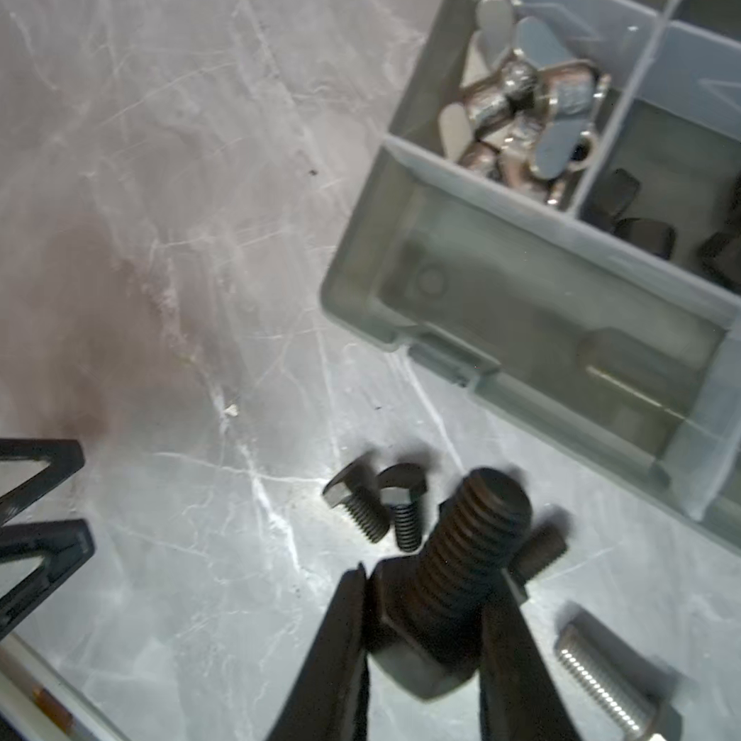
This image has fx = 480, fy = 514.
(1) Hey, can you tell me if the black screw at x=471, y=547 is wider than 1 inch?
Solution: No.
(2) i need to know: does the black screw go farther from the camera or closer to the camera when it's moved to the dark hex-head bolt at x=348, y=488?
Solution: Farther.
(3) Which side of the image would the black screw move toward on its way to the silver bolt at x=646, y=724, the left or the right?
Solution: Right.
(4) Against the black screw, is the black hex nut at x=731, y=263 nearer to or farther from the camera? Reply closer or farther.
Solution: Farther.
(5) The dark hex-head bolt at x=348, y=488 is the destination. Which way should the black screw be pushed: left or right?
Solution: Left.
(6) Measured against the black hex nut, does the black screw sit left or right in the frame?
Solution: Left.
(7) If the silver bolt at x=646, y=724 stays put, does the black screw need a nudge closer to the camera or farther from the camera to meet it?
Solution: Farther.
